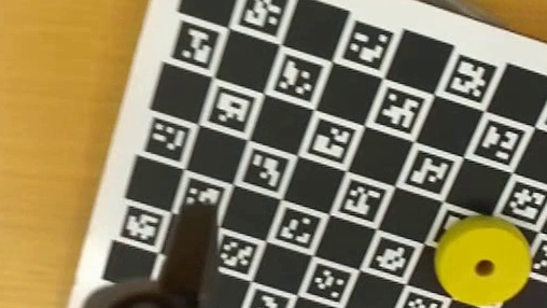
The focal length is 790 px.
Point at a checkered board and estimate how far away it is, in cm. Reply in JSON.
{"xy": [345, 112], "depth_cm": 29.9}
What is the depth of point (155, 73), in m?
0.298
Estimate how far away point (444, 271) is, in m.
0.312
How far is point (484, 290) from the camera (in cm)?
31.5
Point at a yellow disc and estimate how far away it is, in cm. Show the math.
Position in the image: (482, 247)
Edges: (434, 261), (529, 261)
Apparent size = 529 - 434 = 95 px
Actual size ≈ 3.7 cm
Depth = focal length * actual size / apparent size = 790 * 3.7 / 95 = 30.8 cm
